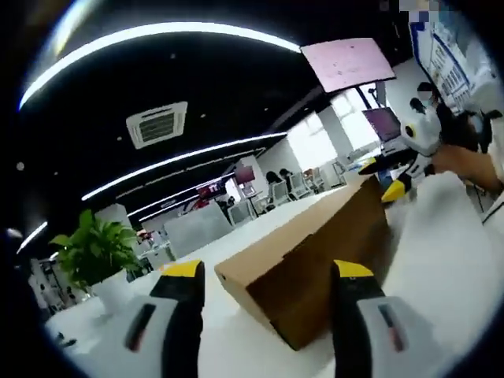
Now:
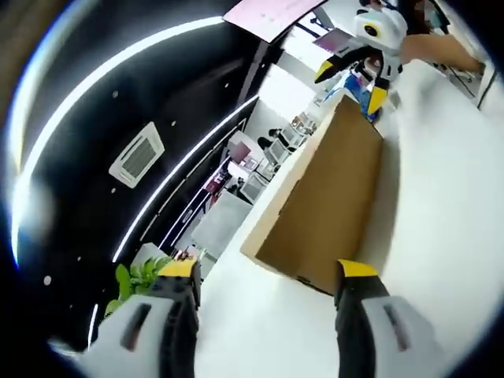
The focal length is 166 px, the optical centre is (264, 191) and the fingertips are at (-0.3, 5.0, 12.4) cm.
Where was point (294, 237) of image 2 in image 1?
[286, 282]
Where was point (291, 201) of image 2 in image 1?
[297, 250]
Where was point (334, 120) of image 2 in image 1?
[358, 193]
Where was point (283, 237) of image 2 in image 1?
[278, 279]
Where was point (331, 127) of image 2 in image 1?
[353, 199]
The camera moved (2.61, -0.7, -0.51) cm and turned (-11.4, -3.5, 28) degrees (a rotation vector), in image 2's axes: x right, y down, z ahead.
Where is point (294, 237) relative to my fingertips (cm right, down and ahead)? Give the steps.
Same point in image 1: (286, 282)
Lens distortion: too large to triangulate
Estimated depth: about 13.7 cm
Right of the camera: about 2.6 cm
Down from the camera: about 4.0 cm
From the fingertips = (right, down, depth) - fingertips = (2.6, 4.0, 13.7) - (-0.3, 5.0, 12.4) = (2.9, -1.0, 1.3) cm
Between the fingers? maybe
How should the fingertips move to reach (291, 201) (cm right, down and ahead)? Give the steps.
Same point in image 1: (297, 250)
Lens distortion: small
With the camera's turn undone = (297, 250) rotated by (11.4, 3.5, -28) degrees = (322, 193)
Disparity in x = 322 - 291 = 31 px
Pixels from centre = 322 - 264 = 58 px
Depth = (focal length * move right - pixels from centre * move ahead) / disparity = (166 * 2.61 - 58 * (-0.51)) / 31 = (433.26 - (-29.58)) / 31 = 462.84 / 31 = 14.9 cm
Right of the camera = (x - centre x) * depth / focal length = (291 - 264) * 14.9 / 166 = 2.4 cm
Down from the camera = (y - centre y) * depth / focal length = (201 - 191) * 14.9 / 166 = 0.9 cm
From the fingertips = (right, down, depth) - fingertips = (2.4, 0.9, 14.9) - (-0.3, 5.0, 12.4) = (2.7, -4.1, 2.5) cm
Between the fingers? no
